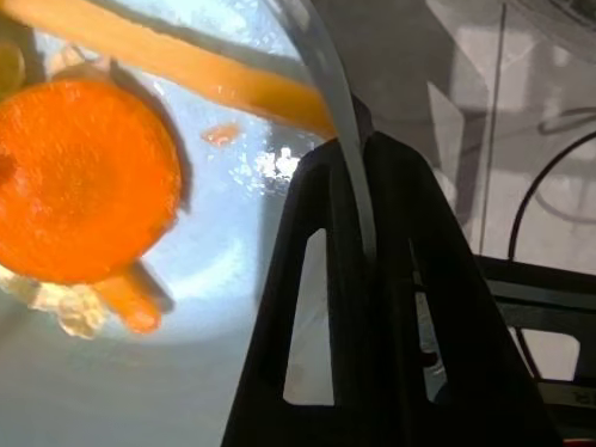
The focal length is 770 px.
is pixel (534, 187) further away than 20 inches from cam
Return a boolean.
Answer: True
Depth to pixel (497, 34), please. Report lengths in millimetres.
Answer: Approximately 709 millimetres.
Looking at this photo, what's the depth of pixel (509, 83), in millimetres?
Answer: Approximately 728 millimetres.
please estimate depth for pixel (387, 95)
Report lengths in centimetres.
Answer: Approximately 75.2 centimetres.
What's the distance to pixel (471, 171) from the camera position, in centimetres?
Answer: Approximately 77.4 centimetres.
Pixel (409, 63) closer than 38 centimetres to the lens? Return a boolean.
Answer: False
